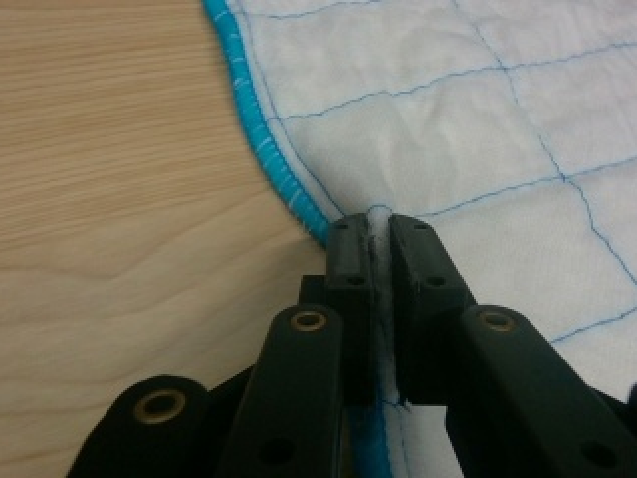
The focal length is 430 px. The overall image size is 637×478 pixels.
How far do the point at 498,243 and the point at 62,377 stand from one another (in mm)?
115

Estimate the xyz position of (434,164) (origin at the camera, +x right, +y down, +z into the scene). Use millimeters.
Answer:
(36, -23, 130)

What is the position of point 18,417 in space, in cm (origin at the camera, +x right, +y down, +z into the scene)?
(-6.2, 3.7, 9.1)

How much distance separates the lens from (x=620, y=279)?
0.392 ft

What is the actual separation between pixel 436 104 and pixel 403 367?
0.313 feet

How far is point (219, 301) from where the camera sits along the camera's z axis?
0.11 m

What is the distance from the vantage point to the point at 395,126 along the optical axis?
0.442 feet

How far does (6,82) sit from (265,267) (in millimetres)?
98

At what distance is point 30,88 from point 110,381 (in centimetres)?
9.3

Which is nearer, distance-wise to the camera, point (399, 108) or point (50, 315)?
point (50, 315)

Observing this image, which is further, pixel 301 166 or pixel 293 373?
pixel 301 166

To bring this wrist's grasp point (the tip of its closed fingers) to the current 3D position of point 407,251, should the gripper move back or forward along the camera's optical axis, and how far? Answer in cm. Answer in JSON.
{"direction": "back", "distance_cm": 2.6}

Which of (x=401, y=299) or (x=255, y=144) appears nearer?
(x=401, y=299)

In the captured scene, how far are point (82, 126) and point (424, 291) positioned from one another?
0.359 ft

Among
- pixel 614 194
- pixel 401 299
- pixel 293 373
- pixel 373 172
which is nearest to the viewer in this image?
pixel 293 373

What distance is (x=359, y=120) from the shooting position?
12.9 cm

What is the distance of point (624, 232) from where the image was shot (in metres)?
0.13

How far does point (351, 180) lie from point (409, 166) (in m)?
0.02

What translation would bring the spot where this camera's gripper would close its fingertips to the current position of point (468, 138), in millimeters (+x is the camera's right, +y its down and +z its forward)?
(34, -39, 25)

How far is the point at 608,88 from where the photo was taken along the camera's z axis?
0.16 meters

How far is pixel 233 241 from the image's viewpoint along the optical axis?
0.11m

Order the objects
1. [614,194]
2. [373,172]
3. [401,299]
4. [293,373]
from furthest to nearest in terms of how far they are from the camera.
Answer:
[614,194]
[373,172]
[401,299]
[293,373]

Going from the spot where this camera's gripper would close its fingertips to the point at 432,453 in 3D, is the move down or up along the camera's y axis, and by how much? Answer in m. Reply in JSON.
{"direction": "down", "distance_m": 0.035}

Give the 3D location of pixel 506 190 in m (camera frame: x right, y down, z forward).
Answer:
(0.058, -0.015, 0.130)

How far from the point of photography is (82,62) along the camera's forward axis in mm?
137

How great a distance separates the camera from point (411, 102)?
14.2cm

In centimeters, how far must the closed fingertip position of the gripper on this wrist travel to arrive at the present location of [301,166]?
3.3
